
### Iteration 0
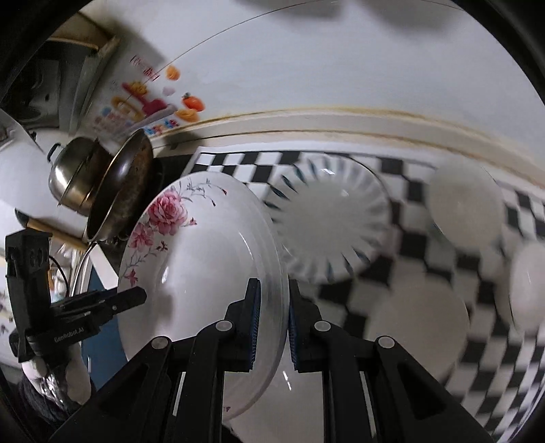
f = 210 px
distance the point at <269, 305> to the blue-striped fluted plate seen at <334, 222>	0.20m.
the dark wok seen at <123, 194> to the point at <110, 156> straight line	0.46m.
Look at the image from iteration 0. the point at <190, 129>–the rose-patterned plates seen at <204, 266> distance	0.47m.

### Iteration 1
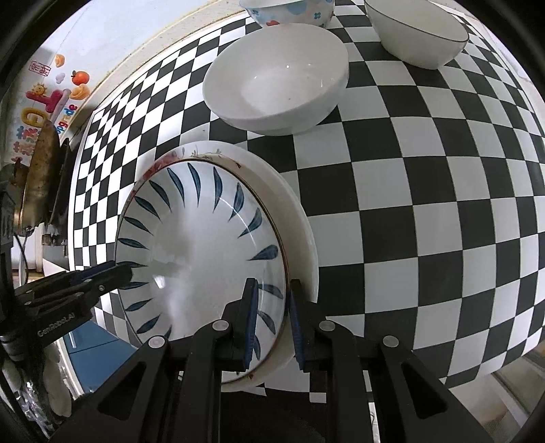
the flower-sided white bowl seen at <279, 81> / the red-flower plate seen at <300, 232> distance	0.15m.

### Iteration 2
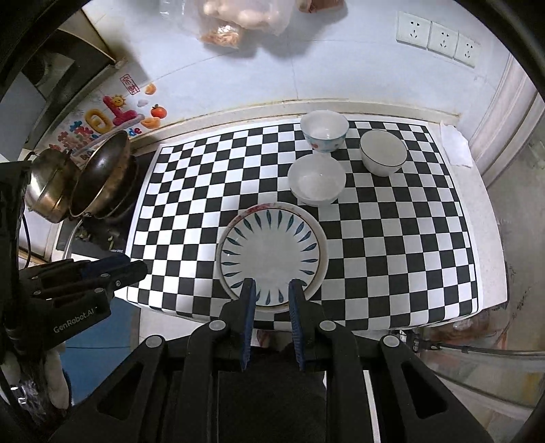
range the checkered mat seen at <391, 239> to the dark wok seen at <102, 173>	0.89m.
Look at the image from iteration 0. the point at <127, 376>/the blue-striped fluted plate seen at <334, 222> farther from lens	The blue-striped fluted plate seen at <334, 222>.
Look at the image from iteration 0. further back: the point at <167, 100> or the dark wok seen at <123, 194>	The point at <167, 100>.
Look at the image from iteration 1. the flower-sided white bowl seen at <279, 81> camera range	0.16m.
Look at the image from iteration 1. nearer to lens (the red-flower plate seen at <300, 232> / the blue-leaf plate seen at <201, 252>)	The red-flower plate.
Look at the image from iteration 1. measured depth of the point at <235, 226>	0.15m.
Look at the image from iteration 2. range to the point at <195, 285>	0.41m.
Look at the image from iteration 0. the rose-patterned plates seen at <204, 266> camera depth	0.17m.
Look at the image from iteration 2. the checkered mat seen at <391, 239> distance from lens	0.37m.
